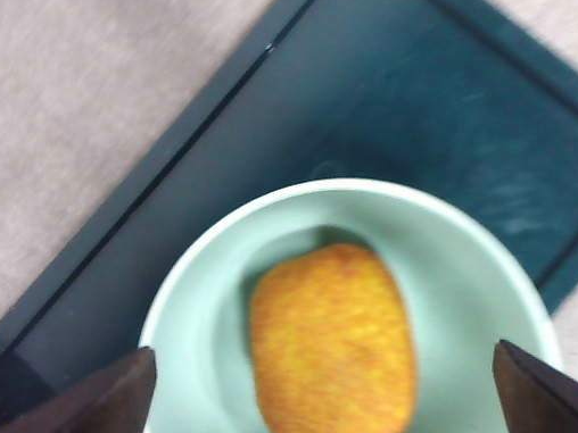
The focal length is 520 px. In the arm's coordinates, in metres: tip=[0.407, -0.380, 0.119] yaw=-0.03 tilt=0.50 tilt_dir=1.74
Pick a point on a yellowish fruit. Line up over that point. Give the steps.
Yellowish fruit: at (332, 352)
Spot straight below the gripper: (344, 344)
Offset right in the picture ≈ -0.004 m
Offset up in the picture ≈ -0.003 m
Picture right, in the arm's axes = (cos(yaw), sin(yaw)) = (cos(-0.03), sin(-0.03)) = (1.000, -0.030)
Picture up, in the arm's axes = (-sin(yaw), cos(yaw)) = (0.030, 1.000)
Move = offset right · picture right + offset up · picture up = -0.004 · (1.000, -0.030) + (-0.003) · (0.030, 1.000) = (-0.004, -0.003) m
Goal = tip + move = (0.407, -0.380) + (-0.004, -0.003) = (0.403, -0.383) m
Distance to move = √((-0.004)² + (-0.003)²) = 0.005 m
Lined up before the move (within 0.02 m)? 0.005 < 0.02, so yes
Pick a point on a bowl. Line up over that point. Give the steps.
Bowl: at (467, 301)
Spot straight below the gripper: (344, 344)
Offset right in the picture ≈ 0.041 m
Offset up in the picture ≈ 0.012 m
Picture right, in the arm's axes = (cos(yaw), sin(yaw)) = (cos(-0.03), sin(-0.03)) = (1.000, -0.030)
Picture up, in the arm's axes = (-sin(yaw), cos(yaw)) = (0.030, 1.000)
Move = offset right · picture right + offset up · picture up = 0.041 · (1.000, -0.030) + 0.012 · (0.030, 1.000) = (0.041, 0.011) m
Goal = tip + move = (0.407, -0.380) + (0.041, 0.011) = (0.448, -0.369) m
Distance to move = √(0.041² + 0.011²) = 0.042 m
Lined up before the move (within 0.02 m)? 0.042 ≥ 0.02, so no
